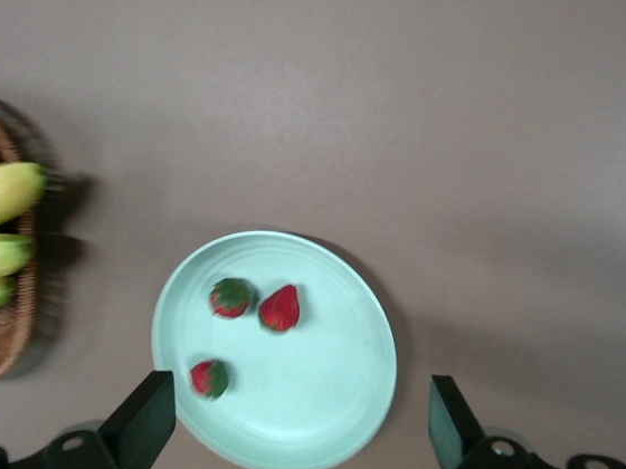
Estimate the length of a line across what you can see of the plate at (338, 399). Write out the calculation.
Actual size ≈ 19.9 cm
Opposite edges: (223, 237), (329, 468)
Apparent size = √((329 - 223)² + (468 - 237)²) = 254 px
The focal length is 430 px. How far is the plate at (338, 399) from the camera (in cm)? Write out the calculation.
Distance = focal length · actual size / apparent size = 430 · 19.9 / 254 = 33.7 cm
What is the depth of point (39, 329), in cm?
41.3
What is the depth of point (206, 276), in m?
0.356
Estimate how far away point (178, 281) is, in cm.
34.8
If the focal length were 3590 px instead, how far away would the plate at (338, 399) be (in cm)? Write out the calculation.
Distance = focal length · actual size / apparent size = 3590 · 19.9 / 254 = 281.3 cm
